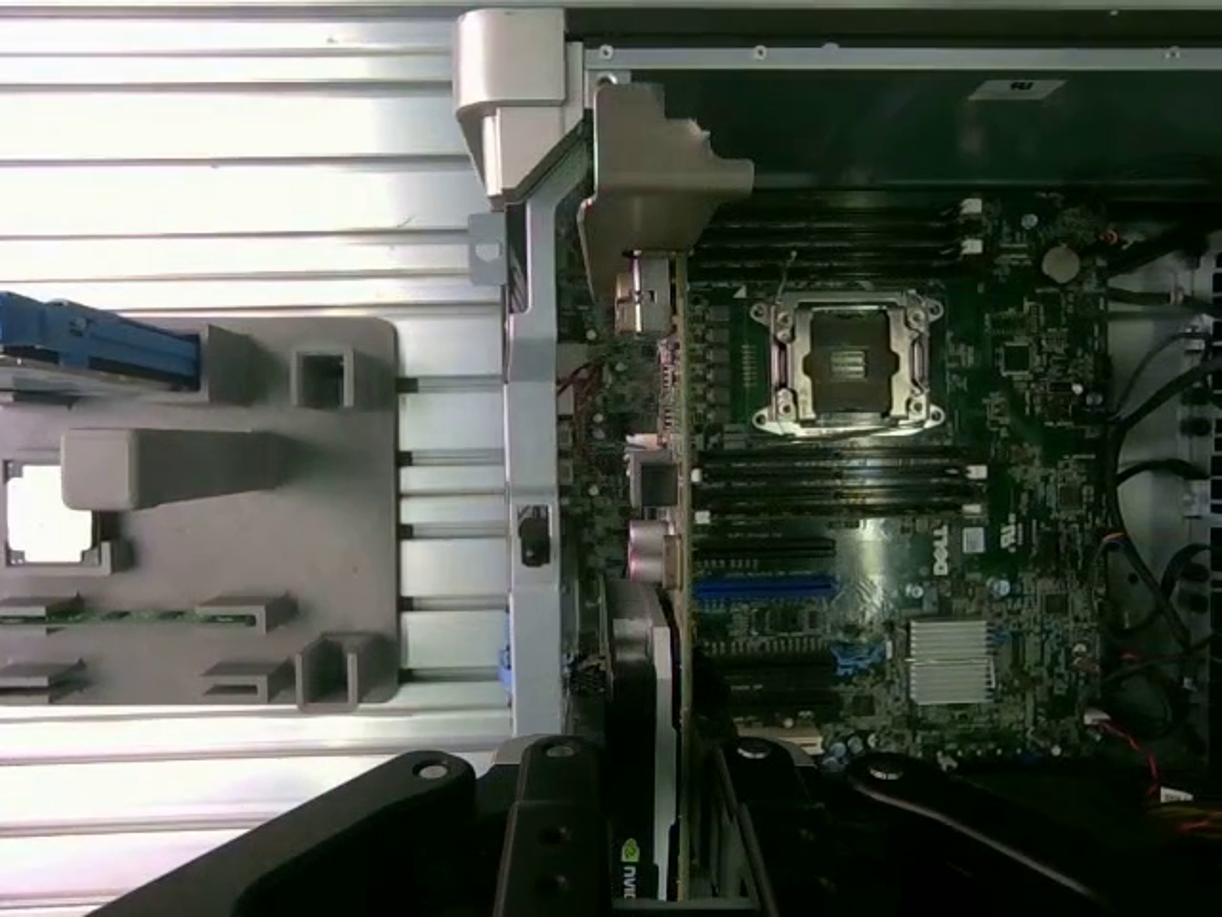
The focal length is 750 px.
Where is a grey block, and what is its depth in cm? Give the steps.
Position in the image: (117, 469)
Opposite edges: (173, 430), (173, 501)
Span in the image = 501 - 430 = 71 px
Real span ≈ 2.7 cm
Depth = focal length · real span / span in the image = 750 · 2.7 / 71 = 28.5 cm
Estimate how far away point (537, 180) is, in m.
0.25
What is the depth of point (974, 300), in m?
0.40
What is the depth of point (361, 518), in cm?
40.4
